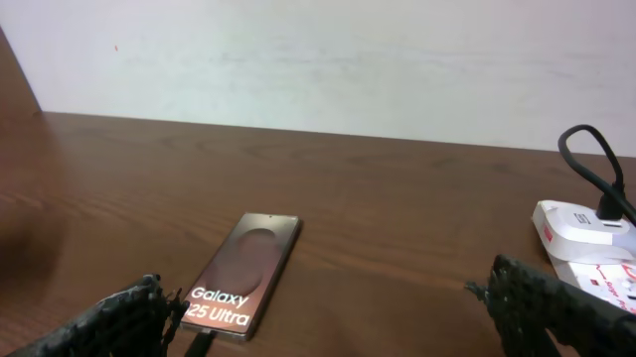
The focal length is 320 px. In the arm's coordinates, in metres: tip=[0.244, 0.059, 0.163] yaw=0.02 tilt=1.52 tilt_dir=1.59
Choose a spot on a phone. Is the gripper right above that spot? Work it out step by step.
Phone: at (248, 268)
Where the gripper would land: below the image
Offset right in the image ≈ -0.072 m
Offset up in the image ≈ 0.173 m
Image right, in the arm's axes = (cos(yaw), sin(yaw)) = (cos(0.02), sin(0.02)) = (1.000, 0.020)
Image up, in the arm's axes = (-sin(yaw), cos(yaw)) = (-0.020, 1.000)
Move = offset right · image right + offset up · image up = -0.072 · (1.000, 0.020) + 0.173 · (-0.020, 1.000) = (-0.075, 0.172) m
Target = tip + move = (0.244, 0.059) + (-0.075, 0.172) = (0.169, 0.231) m
Distance to move = √((-0.075)² + 0.172²) = 0.188 m
Lined up (within 0.02 m)? 0.188 ≥ 0.02, so no
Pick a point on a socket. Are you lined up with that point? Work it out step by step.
Socket: at (582, 233)
Where the gripper would land: below the image
Offset right in the image ≈ 0.228 m
Offset up in the image ≈ 0.156 m
Image right, in the arm's axes = (cos(yaw), sin(yaw)) = (cos(0.02), sin(0.02)) = (1.000, 0.020)
Image up, in the arm's axes = (-sin(yaw), cos(yaw)) = (-0.020, 1.000)
Move = offset right · image right + offset up · image up = 0.228 · (1.000, 0.020) + 0.156 · (-0.020, 1.000) = (0.225, 0.161) m
Target = tip + move = (0.244, 0.059) + (0.225, 0.161) = (0.469, 0.220) m
Distance to move = √(0.225² + 0.161²) = 0.277 m
Lined up (within 0.02 m)? 0.277 ≥ 0.02, so no
